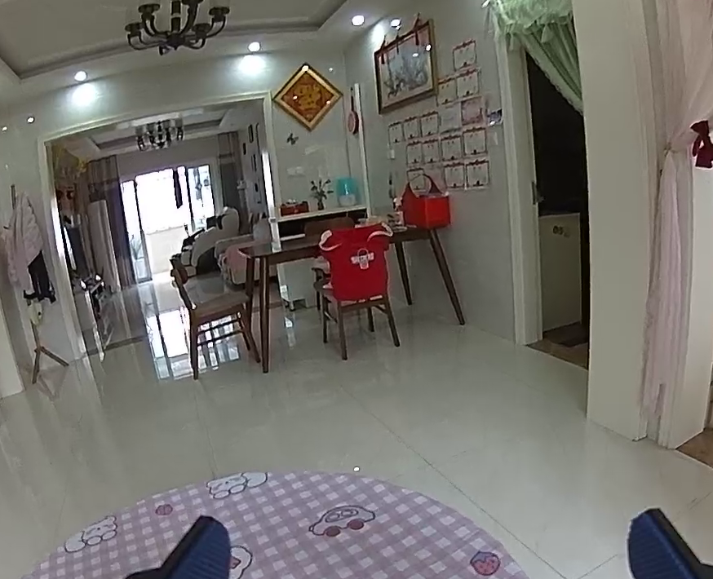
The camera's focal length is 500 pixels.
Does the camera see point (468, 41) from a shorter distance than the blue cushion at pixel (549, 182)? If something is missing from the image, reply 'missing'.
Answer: missing
